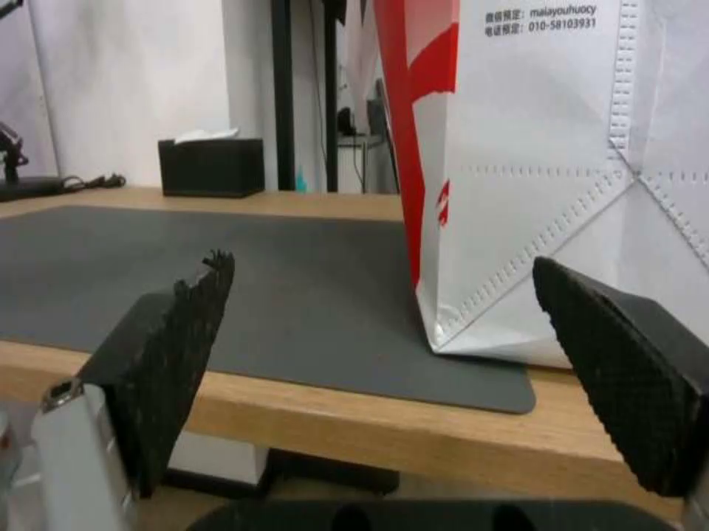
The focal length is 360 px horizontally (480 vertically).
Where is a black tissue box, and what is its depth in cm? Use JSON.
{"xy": [222, 167], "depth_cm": 77.9}
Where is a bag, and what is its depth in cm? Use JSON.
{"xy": [550, 122], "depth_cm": 21.9}
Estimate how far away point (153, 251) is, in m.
0.461
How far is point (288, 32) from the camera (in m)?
0.935
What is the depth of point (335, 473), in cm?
119.5
